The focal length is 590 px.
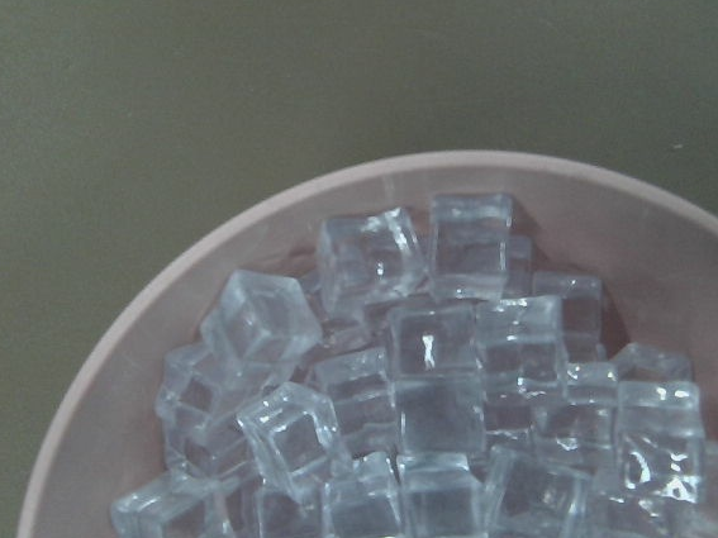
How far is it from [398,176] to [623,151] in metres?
0.134

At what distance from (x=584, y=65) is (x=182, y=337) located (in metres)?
0.181

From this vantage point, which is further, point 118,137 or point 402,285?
point 118,137

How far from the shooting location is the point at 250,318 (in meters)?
0.146

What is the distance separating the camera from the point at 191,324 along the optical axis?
150 mm

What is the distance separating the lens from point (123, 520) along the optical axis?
0.487 feet

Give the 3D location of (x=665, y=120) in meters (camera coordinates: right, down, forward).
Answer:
(0.117, -0.057, 0.227)

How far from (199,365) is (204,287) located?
2.4 centimetres

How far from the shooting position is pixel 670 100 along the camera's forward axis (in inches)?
8.95

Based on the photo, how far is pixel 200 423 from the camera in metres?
0.156

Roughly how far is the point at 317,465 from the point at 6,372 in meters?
0.141

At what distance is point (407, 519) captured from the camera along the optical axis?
0.516 ft

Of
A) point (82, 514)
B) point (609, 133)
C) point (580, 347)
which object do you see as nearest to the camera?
point (82, 514)

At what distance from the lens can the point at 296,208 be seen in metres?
0.132

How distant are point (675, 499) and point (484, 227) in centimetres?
9.0

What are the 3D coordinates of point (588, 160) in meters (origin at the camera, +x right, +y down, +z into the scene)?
(0.087, -0.042, 0.226)

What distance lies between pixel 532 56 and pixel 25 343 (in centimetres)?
22.5

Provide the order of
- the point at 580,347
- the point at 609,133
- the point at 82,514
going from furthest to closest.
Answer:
the point at 609,133 → the point at 580,347 → the point at 82,514

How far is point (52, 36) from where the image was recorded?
0.766 feet

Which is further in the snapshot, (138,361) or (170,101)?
(170,101)

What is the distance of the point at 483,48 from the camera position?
0.755 feet

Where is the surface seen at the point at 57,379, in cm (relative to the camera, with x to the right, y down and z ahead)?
(-11.6, 4.2, 22.4)

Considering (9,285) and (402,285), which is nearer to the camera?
(402,285)
